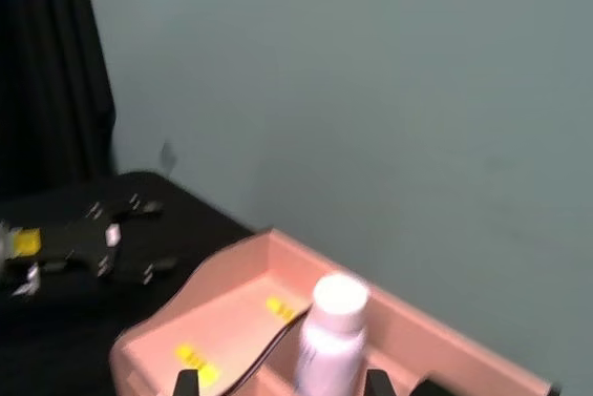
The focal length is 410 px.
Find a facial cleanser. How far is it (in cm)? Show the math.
Position in the image: (331, 342)
Edge pixels: (300, 344), (363, 352)
Span in the image = √((363 - 300)² + (352 - 344)²) = 64 px
Physical span ≈ 4.2 cm
Depth = focal length × physical span / span in the image = 410 × 4.2 / 64 = 26.9 cm
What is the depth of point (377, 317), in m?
0.36
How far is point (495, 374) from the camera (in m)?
0.29
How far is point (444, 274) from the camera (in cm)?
47.5
